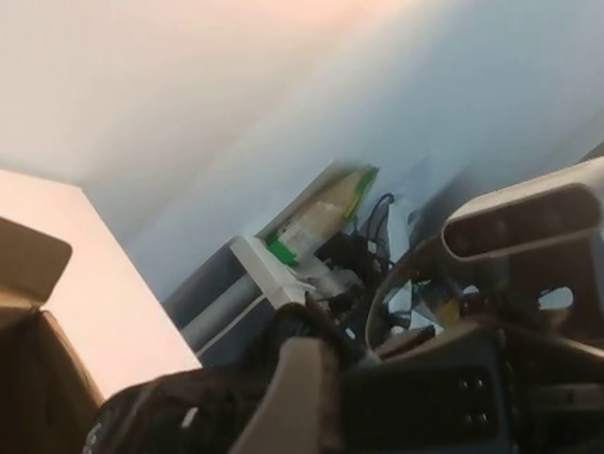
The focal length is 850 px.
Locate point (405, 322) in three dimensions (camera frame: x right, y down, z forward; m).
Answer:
(0.216, 0.200, 1.791)

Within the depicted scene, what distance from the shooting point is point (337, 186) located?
152.8 cm

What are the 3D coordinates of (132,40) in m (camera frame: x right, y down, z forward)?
(-0.174, -0.193, 0.875)

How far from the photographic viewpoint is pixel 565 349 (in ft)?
0.981

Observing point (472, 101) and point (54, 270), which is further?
point (472, 101)

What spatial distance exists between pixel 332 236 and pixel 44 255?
1077mm

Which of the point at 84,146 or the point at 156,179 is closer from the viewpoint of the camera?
the point at 84,146

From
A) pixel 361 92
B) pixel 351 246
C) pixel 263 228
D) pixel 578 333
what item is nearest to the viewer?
pixel 578 333

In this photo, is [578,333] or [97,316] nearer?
[578,333]

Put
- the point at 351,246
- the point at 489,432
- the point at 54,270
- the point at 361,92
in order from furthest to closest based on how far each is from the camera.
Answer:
the point at 351,246
the point at 361,92
the point at 54,270
the point at 489,432

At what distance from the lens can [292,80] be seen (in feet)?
3.799

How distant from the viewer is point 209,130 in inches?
43.93

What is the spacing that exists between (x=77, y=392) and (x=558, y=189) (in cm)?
30.7

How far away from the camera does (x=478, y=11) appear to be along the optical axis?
1.363m

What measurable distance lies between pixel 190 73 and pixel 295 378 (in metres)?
0.921

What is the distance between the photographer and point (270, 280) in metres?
1.429

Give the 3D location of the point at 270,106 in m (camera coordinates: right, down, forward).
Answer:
(-0.043, -0.166, 1.169)

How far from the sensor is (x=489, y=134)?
186.8cm

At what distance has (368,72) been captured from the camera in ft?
4.215

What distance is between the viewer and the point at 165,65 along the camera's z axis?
0.944 metres

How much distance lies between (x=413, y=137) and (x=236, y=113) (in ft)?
1.841

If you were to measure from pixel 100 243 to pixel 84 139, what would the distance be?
120mm

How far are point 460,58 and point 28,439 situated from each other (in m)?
1.123
